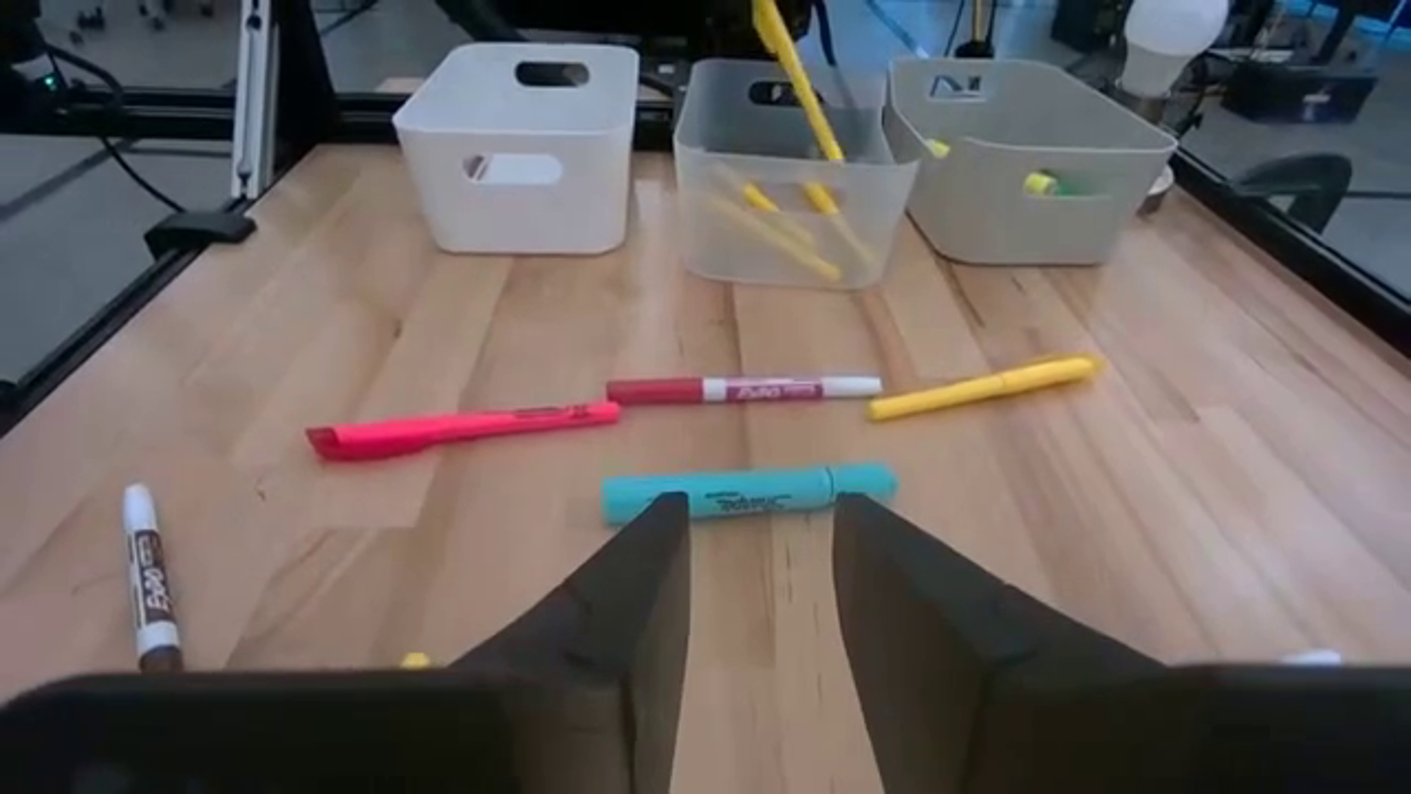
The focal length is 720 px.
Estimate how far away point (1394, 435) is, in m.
0.352
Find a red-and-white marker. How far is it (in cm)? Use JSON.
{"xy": [669, 389], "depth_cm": 34.5}
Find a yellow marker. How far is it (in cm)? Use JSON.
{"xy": [1061, 371], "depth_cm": 36.6}
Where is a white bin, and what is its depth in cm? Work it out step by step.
Pixel: (516, 146)
Endpoints: (402, 148), (629, 148)
Apparent size = 629 - 402 = 227 px
Physical size ≈ 12.8 cm
Distance = focal length × physical size / apparent size = 720 × 12.8 / 227 = 40.6 cm
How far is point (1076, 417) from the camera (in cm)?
35.2
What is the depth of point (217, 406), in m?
0.335
